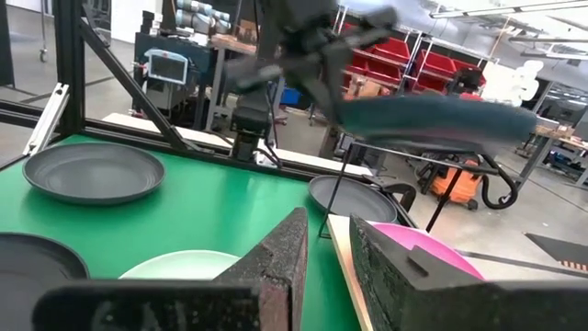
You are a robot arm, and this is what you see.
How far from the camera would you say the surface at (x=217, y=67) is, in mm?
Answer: 2574
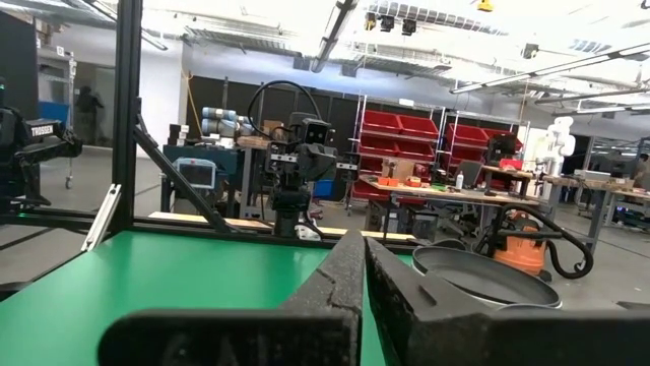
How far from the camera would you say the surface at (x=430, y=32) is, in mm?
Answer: 4271
